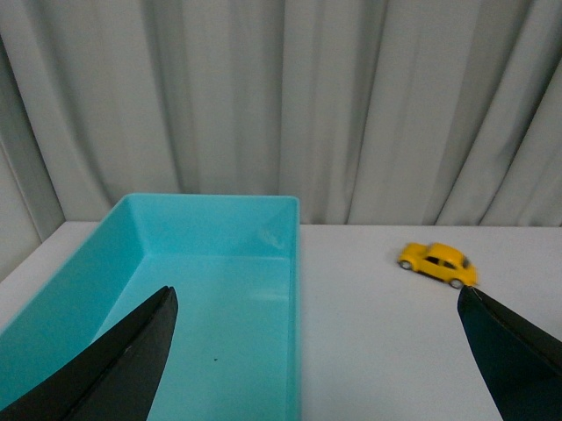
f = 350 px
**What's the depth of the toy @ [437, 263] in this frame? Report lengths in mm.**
480

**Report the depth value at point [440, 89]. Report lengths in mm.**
465

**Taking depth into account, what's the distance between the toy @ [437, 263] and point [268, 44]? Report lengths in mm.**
371

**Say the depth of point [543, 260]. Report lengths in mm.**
532

